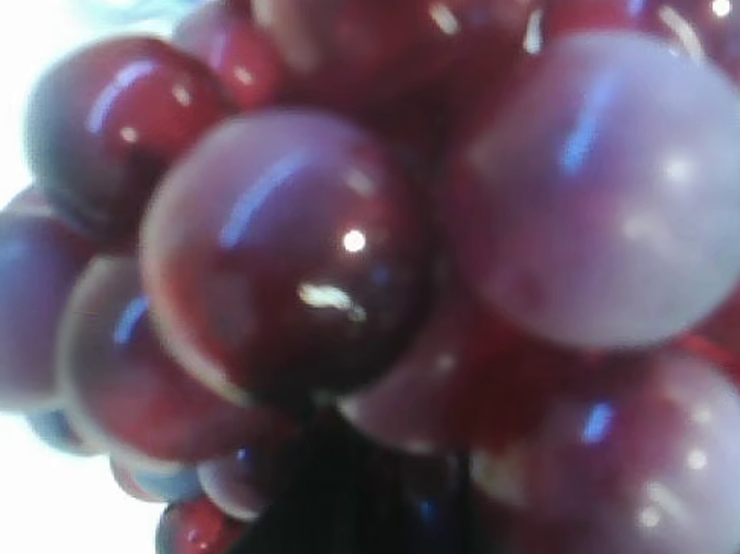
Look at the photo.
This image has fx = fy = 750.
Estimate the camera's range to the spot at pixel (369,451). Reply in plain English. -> The estimated depth of the spot at pixel (369,451) from the camera is 10.1 centimeters.
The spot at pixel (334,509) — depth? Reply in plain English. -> Measured from the camera, the spot at pixel (334,509) is 8.7 centimeters away.
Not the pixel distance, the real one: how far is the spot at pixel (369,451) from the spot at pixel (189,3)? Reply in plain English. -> In the real scene, the spot at pixel (369,451) and the spot at pixel (189,3) are separated by 31.9 centimeters, point to point.
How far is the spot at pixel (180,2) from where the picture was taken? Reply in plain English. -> The spot at pixel (180,2) sits 36.4 centimeters from the camera.
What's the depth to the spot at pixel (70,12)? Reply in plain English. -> From where the picture was taken, the spot at pixel (70,12) is about 34.2 centimeters away.
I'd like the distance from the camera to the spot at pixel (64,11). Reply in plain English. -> Relative to the camera, the spot at pixel (64,11) sits at a depth of 34.1 centimeters.
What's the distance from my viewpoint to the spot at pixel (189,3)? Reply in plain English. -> The spot at pixel (189,3) sits 36.5 centimeters from the camera.
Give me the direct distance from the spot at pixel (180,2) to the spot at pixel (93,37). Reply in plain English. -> The segment joining the spot at pixel (180,2) and the spot at pixel (93,37) has a length of 4.7 centimeters.
